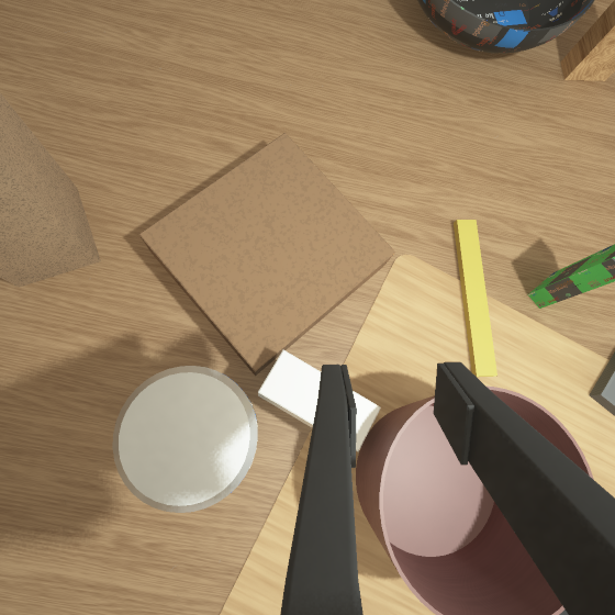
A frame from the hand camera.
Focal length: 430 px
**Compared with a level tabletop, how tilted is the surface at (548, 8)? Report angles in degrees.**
44 degrees.

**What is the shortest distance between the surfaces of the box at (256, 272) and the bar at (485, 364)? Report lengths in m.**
0.07 m.

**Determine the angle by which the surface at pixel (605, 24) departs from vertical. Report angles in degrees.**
0 degrees.

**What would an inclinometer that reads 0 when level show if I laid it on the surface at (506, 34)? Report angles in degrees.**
86 degrees.

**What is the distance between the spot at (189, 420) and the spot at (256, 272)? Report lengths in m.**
0.13 m.

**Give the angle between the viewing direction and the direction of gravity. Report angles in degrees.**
15 degrees.

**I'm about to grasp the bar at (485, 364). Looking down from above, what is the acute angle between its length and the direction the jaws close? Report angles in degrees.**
89 degrees.

